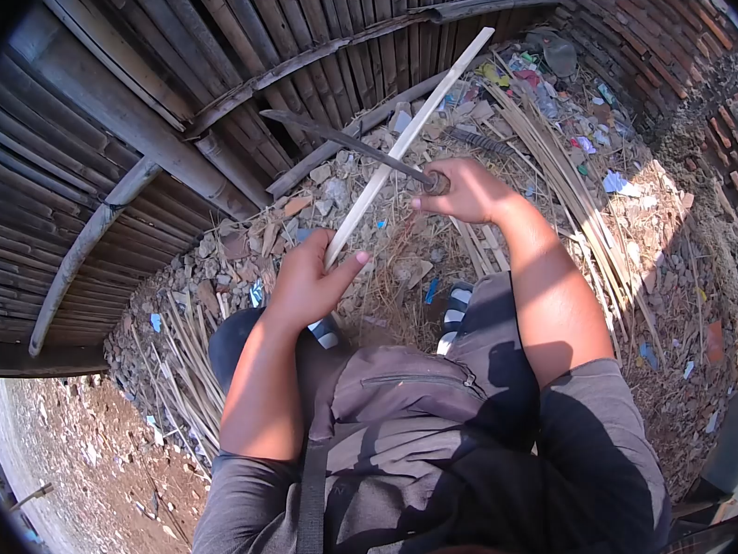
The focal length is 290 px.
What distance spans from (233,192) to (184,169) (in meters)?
0.17

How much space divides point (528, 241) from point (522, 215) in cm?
3.1

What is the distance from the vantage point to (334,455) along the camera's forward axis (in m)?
0.34

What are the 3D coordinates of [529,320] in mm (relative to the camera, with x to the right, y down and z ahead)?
(185, 51, 292)

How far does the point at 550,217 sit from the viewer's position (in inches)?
28.06

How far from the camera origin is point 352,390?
12.58 inches

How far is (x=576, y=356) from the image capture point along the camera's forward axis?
0.25 metres

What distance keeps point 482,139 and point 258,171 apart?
2.102 feet

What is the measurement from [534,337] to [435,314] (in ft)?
1.56

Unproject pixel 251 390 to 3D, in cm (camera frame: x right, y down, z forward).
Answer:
(-13.4, 12.8, 28.8)

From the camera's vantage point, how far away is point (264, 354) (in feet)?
0.96

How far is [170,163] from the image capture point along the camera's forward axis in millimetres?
446

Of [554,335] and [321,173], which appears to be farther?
[321,173]

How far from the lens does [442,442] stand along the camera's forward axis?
292 millimetres

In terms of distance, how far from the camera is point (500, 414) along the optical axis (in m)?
0.33

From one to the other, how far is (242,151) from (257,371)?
0.55m

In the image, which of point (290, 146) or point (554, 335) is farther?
point (290, 146)

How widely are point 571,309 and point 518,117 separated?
808 mm

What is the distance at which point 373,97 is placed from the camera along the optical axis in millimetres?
725

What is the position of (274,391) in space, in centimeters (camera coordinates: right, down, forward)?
(-10.8, 12.9, 29.5)
